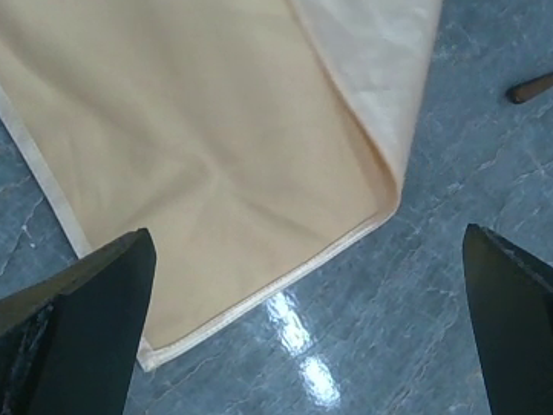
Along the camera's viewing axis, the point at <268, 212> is 36.0cm out.
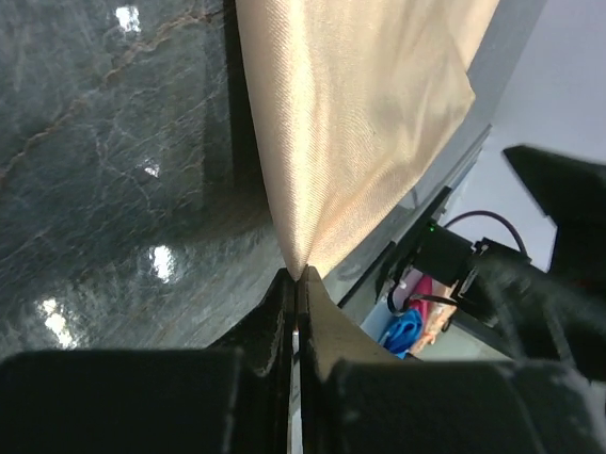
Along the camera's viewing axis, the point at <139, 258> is 11.2cm out.
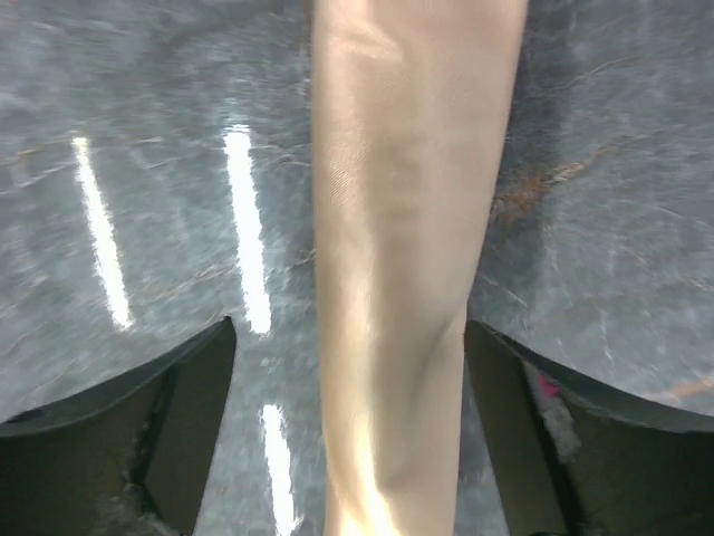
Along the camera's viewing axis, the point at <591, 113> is 14.4cm out.
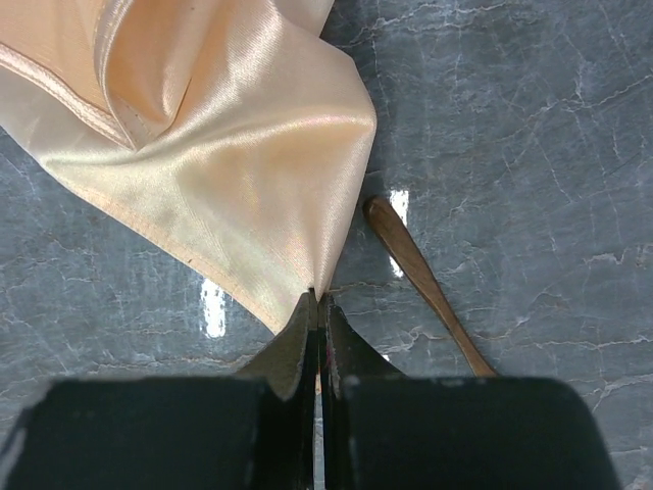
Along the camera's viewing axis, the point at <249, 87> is 15.0cm out.
